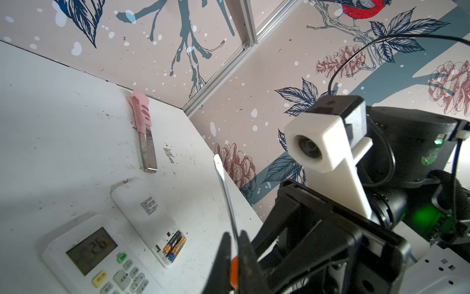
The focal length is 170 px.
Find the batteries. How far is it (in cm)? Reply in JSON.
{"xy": [174, 245], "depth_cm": 25.0}
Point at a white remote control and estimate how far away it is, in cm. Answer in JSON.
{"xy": [145, 211], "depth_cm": 24.2}
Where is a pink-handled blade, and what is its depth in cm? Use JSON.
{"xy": [144, 137], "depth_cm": 35.9}
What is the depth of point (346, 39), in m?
0.626
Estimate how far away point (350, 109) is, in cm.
9.9
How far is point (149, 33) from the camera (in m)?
0.436
